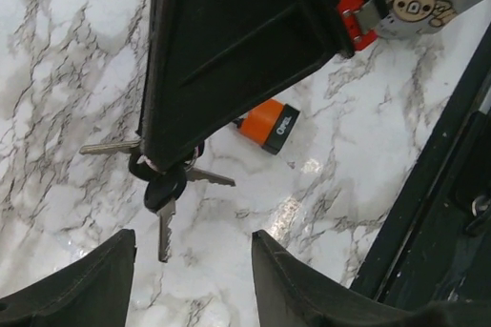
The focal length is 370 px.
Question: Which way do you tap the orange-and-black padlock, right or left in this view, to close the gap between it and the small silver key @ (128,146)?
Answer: left

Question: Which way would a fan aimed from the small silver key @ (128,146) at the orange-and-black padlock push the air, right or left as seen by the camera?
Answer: right

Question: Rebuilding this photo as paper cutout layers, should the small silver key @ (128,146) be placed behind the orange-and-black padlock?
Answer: no

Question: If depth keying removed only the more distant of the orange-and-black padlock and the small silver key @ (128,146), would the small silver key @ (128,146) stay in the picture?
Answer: yes

